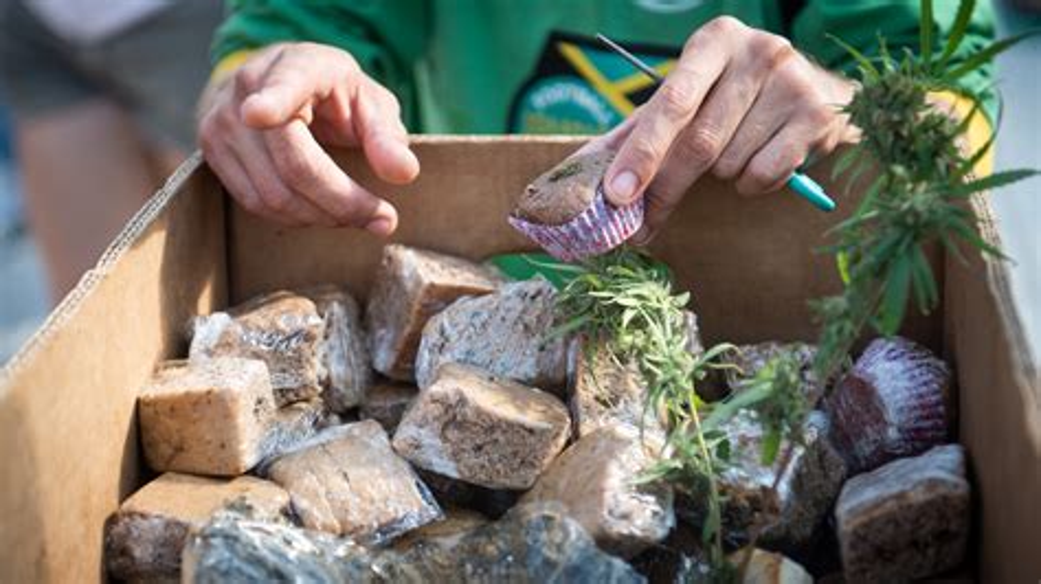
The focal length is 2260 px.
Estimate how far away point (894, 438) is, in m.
1.04
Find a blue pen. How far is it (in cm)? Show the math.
Pixel: (793, 181)
Opposite edges: (598, 36), (833, 209)
Span in pixels = √((833 - 598)² + (209 - 36)²) = 292 px
Actual span ≈ 14.2 cm
Distance from the camera = focal length × actual span / span in pixels = 2260 × 14.2 / 292 = 109.9 cm
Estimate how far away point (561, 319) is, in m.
1.07
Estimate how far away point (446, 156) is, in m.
1.18
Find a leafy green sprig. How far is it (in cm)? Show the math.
Pixel: (673, 378)
Opposite edges: (598, 260), (730, 571)
Span in pixels = √((730 - 598)² + (571 - 260)²) = 338 px
Actual span ≈ 15.5 cm
Distance from the camera = focal length × actual span / span in pixels = 2260 × 15.5 / 338 = 103.6 cm
